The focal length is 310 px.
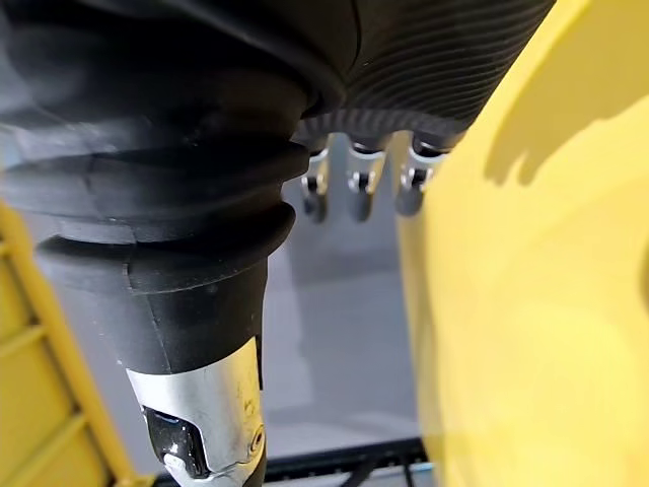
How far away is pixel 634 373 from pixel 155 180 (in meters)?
0.17

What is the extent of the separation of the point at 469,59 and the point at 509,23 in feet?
0.03

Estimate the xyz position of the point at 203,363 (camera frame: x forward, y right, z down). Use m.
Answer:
(0.083, -0.030, 0.029)

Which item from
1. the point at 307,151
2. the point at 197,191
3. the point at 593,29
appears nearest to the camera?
the point at 197,191

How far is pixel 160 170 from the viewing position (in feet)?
0.16

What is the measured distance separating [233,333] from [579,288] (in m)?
0.15

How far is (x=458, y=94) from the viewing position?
89mm

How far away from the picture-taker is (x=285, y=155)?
6.6 centimetres

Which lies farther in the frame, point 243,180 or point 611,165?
point 611,165

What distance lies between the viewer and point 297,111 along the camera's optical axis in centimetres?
6.5

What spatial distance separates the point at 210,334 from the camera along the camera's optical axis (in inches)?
3.10

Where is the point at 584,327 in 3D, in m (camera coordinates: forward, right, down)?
(0.136, 0.120, 0.032)

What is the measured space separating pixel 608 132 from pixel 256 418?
0.16 metres

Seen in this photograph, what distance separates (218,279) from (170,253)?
0.01 metres

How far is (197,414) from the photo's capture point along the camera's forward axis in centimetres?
9.0

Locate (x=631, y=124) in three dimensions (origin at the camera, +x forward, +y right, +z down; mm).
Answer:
(100, 105, -44)

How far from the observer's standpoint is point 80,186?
50 mm

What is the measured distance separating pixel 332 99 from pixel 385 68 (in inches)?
0.74

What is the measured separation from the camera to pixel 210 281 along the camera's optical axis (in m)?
0.07

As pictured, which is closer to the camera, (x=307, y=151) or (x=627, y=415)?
(x=307, y=151)

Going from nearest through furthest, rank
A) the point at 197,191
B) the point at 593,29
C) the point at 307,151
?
the point at 197,191, the point at 307,151, the point at 593,29

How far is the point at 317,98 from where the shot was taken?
2.67 inches

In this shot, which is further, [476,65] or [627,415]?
[627,415]
